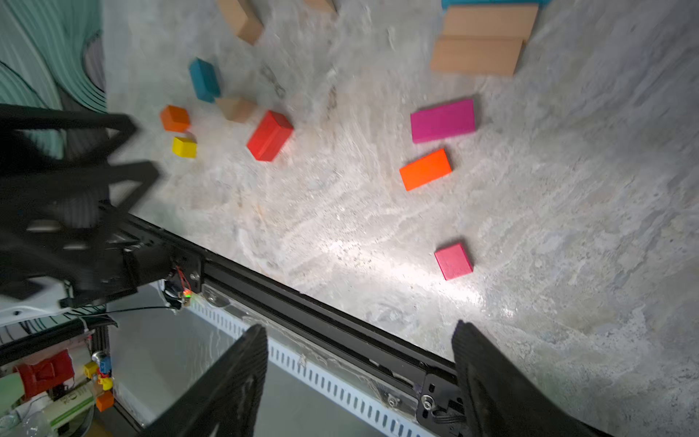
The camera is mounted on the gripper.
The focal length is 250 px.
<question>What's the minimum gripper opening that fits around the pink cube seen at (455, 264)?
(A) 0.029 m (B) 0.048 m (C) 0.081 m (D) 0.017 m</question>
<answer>A</answer>
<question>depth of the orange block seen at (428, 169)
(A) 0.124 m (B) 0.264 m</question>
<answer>B</answer>
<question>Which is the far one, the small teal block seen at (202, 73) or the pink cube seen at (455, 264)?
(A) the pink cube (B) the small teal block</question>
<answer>B</answer>
